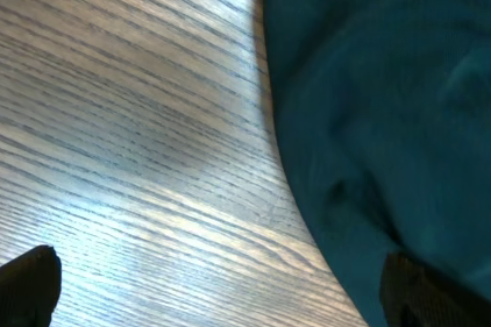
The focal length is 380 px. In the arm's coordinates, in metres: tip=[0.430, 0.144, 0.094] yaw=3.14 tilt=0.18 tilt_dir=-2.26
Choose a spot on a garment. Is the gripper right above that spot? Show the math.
Garment: pixel (434, 90)
Going straight down, the gripper lands at: (198, 139)
Error right in the picture ≈ 0.120 m
Error up in the picture ≈ 0.024 m
Picture right, in the arm's axes = (cos(yaw), sin(yaw)) = (cos(3.14), sin(3.14)) = (-1.000, 0.002)
Picture up, in the arm's axes = (-sin(yaw), cos(yaw)) = (-0.002, -1.000)
Move = error right · picture right + error up · picture up = 0.120 · (-1.000, 0.002) + 0.024 · (-0.002, -1.000) = (-0.120, -0.024) m
Goal = tip + move = (0.430, 0.144) + (-0.120, -0.024) = (0.310, 0.120) m
Length of the move = √((-0.120)² + (-0.024)²) = 0.122 m
Lined up (within 0.02 m)? 0.122 ≥ 0.02, so no
